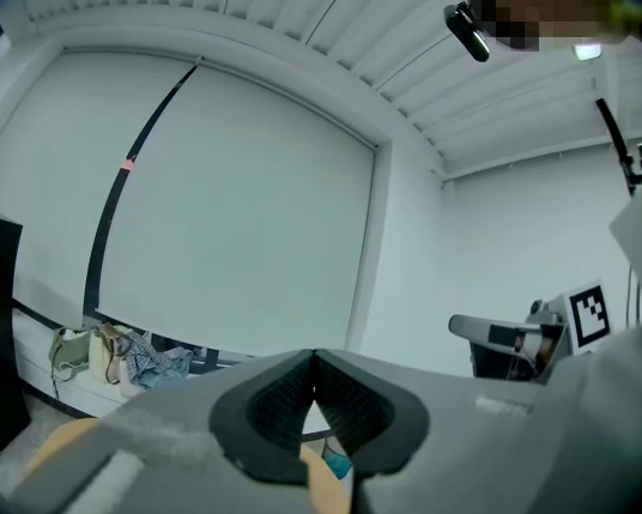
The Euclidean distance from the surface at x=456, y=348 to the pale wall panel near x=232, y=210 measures 217.0 centimetres.
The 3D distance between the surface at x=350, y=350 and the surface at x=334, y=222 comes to 92.7 centimetres.
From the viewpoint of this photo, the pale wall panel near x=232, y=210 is 96.5 centimetres away.
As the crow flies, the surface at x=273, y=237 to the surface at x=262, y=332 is 59.1 centimetres.
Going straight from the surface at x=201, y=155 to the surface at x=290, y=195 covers 62.0 centimetres.
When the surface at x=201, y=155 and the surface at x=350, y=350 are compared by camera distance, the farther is the surface at x=350, y=350.
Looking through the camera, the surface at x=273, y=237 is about 107.2 centimetres away.
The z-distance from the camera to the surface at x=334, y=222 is 127.1 centimetres.
